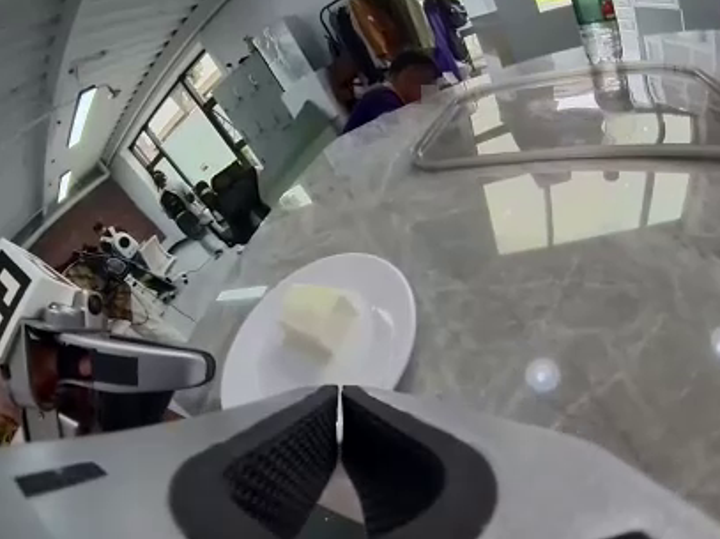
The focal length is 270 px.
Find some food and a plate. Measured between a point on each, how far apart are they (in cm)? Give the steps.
Food: at (319, 315), depth ≈ 16.7 cm
Plate: at (262, 368), depth ≈ 18.0 cm
Gap across the image ≈ 6.1 cm
Depth gap = 18.0 - 16.7 = 1.3 cm
Total distance = √(gap across the image² + depth gap²) = √(6.1² + 1.3²) = 6.2 cm
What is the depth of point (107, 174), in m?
4.545
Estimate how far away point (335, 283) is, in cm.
20.4
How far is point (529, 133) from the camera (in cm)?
22.8
